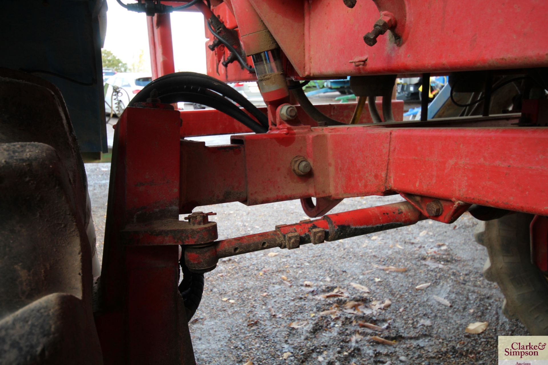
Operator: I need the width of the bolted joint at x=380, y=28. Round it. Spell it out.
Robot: four centimetres
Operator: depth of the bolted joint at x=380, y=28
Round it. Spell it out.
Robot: one hundred fifty-one centimetres
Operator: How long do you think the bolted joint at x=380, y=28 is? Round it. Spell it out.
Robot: ten centimetres
